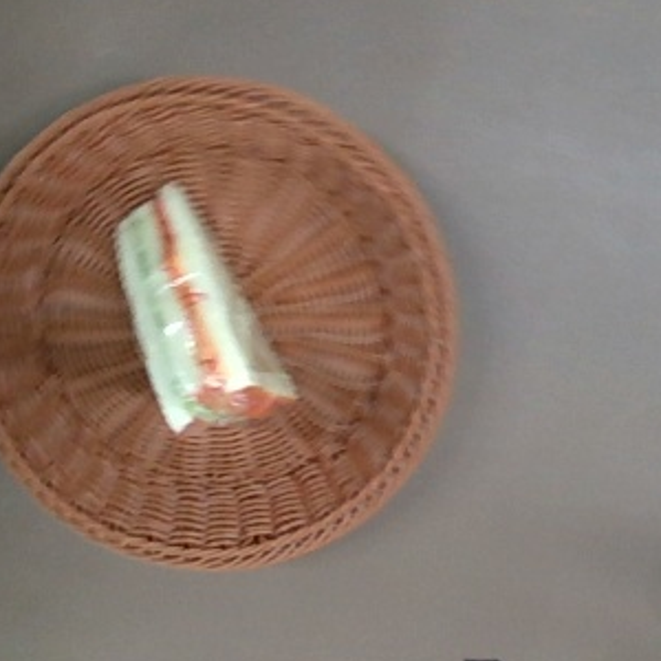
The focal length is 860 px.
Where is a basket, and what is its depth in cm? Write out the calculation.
Location: (353, 435)
Edge pixels: (203, 80), (203, 569)
Apparent span = 569 − 80 = 489 px
Real span ≈ 29.2 cm
Distance = focal length × real span / apparent span = 860 × 29.2 / 489 = 51.4 cm
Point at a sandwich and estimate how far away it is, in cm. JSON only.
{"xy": [197, 311], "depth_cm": 44.8}
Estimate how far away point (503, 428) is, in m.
0.568
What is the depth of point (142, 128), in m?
0.487
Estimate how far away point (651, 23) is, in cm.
51.5
